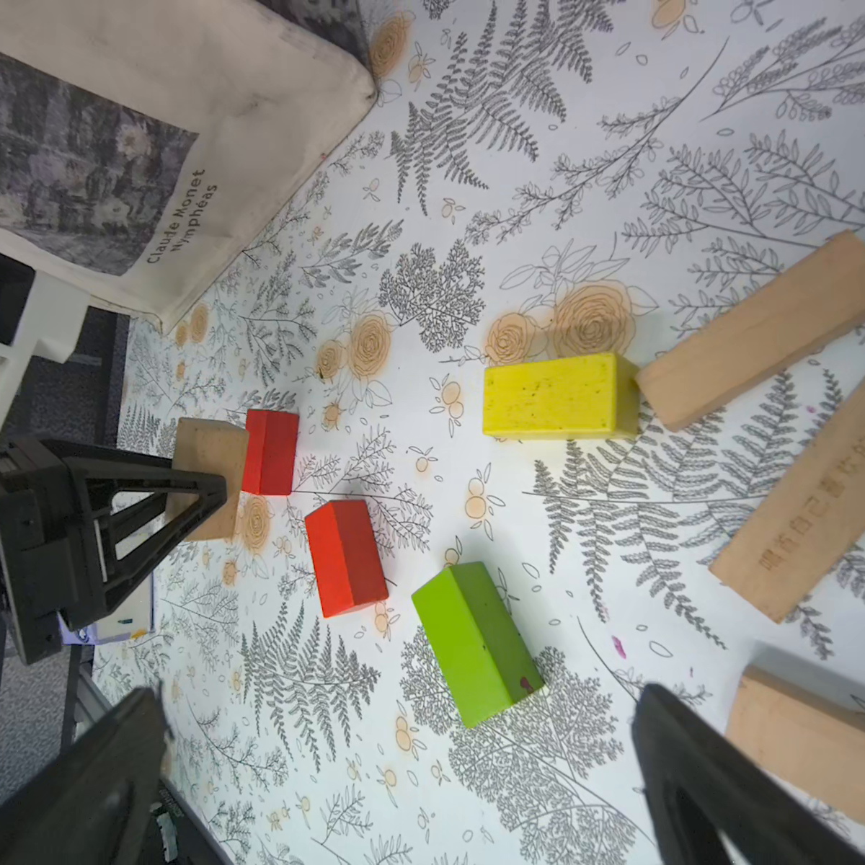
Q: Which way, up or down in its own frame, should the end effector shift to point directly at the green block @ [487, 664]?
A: down
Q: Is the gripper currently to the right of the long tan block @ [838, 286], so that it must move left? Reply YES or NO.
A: NO
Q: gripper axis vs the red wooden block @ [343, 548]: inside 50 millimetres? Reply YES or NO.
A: NO
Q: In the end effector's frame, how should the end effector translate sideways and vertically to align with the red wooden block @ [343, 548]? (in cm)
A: left: 3.0 centimetres / down: 9.6 centimetres
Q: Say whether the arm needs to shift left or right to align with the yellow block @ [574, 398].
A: right
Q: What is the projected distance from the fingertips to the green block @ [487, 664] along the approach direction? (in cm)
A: 8.6 centimetres
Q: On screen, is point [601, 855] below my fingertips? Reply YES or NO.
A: YES
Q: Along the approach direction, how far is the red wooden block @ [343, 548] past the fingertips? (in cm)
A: 16.6 centimetres
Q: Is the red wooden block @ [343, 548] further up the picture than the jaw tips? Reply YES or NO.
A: YES
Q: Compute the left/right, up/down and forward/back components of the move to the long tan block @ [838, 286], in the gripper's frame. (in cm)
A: right: 14.4 centimetres / up: 5.8 centimetres / forward: 9.9 centimetres
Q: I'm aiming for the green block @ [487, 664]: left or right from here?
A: right
